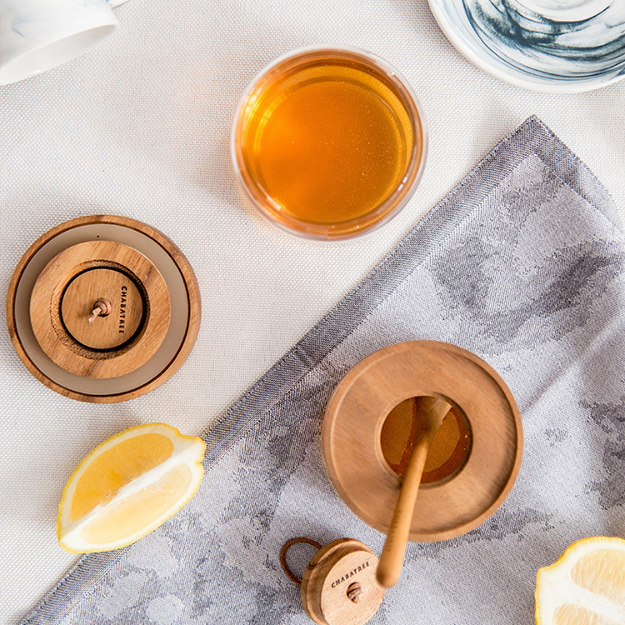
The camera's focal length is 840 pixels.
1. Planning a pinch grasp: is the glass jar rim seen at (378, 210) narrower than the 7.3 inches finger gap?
yes
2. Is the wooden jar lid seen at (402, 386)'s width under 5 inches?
yes
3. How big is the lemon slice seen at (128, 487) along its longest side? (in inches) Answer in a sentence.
It measures roughly 3 inches.
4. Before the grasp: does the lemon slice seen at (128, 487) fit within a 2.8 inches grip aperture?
yes
